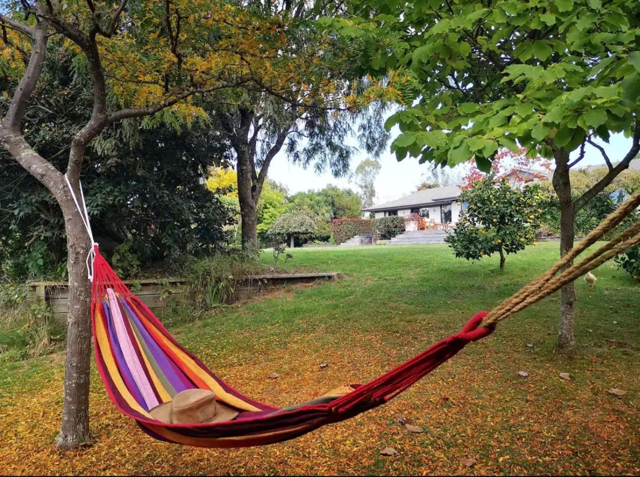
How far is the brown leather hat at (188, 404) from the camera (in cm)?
144.7
